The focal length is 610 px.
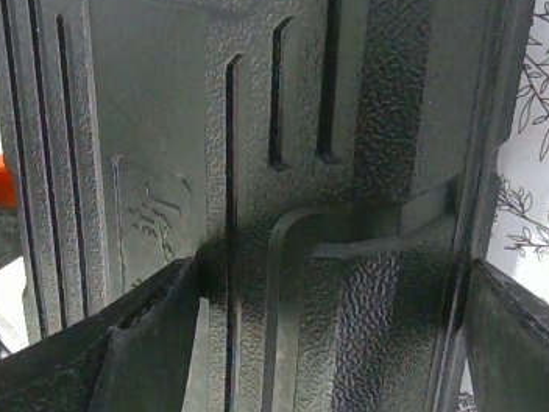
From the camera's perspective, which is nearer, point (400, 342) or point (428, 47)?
point (428, 47)

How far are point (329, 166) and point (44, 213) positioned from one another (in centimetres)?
10.7

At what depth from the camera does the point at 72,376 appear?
3.22 inches

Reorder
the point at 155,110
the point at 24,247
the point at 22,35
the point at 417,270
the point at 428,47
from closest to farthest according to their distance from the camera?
1. the point at 428,47
2. the point at 417,270
3. the point at 155,110
4. the point at 22,35
5. the point at 24,247

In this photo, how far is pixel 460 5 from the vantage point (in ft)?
0.32

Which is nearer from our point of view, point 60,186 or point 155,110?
point 155,110

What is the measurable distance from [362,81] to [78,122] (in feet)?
0.29

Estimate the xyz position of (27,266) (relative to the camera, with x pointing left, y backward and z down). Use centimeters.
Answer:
(7.8, -20.1, 1.9)

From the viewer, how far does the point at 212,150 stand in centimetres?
13.0

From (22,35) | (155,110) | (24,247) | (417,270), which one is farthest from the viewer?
(24,247)

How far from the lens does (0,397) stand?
6.9cm

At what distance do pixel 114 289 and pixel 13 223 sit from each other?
49 mm

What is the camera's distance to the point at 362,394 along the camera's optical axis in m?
0.13

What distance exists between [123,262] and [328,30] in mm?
93

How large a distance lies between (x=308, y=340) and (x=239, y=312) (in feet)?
0.07

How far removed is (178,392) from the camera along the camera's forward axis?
5.06 inches

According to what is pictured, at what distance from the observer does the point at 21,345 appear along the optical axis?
1.266ft

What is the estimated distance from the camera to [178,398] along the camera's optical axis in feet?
0.42

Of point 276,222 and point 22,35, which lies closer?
point 276,222

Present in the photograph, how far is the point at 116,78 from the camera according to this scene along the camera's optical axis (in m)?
0.14

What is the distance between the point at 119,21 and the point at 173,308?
0.212 feet

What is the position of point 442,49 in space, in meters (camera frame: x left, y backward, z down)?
(-0.028, -0.098, -0.026)

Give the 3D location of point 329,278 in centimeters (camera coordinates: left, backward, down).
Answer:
(-1.1, -11.7, 1.4)
